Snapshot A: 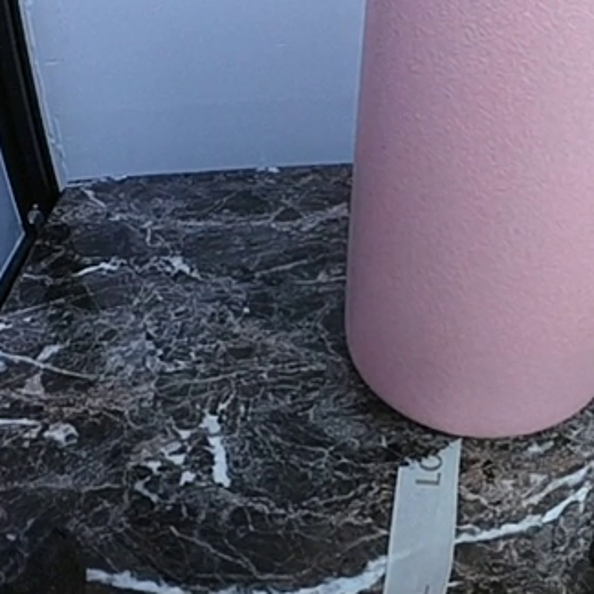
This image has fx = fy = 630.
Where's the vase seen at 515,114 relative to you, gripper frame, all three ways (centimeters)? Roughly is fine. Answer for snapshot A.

Move the gripper 5 cm to the right, 5 cm up and 11 cm forward.

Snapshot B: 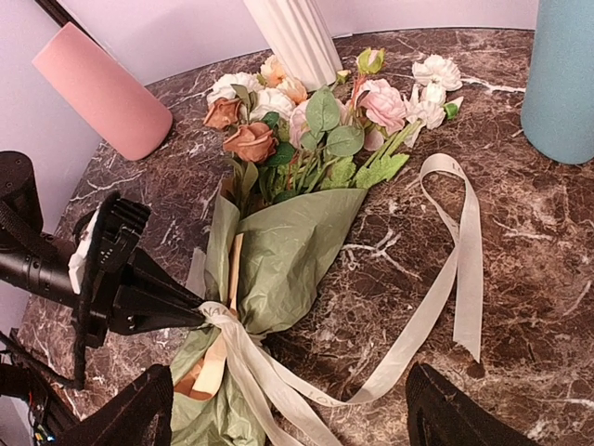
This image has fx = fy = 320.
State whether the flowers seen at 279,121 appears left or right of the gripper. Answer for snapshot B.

Left for the flowers seen at 279,121.

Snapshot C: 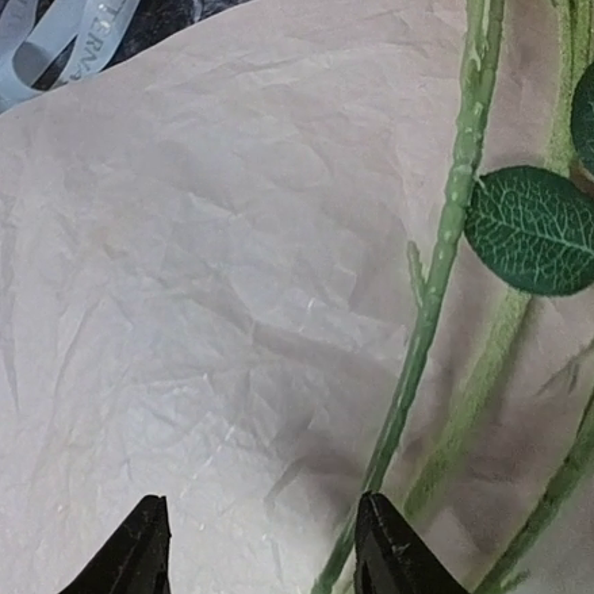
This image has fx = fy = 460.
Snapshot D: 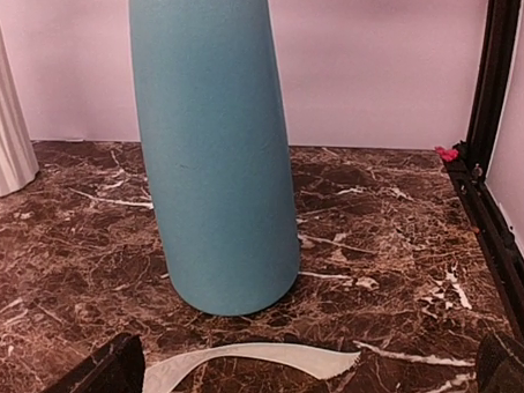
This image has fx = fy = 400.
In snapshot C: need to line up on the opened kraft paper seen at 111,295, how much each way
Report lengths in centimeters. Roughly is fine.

Translate 5 cm to the left and 2 cm up.

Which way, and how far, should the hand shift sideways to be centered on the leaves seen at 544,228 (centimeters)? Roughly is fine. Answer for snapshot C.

7 cm to the right or so.

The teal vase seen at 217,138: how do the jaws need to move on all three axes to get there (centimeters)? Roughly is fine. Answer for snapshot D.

5 cm to the left, 1 cm up and 12 cm forward in the gripper frame.

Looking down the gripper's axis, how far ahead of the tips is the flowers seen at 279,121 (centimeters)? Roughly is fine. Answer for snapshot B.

30 cm along the approach axis.

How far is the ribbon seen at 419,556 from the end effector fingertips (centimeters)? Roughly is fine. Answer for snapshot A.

Looks like 13 cm.

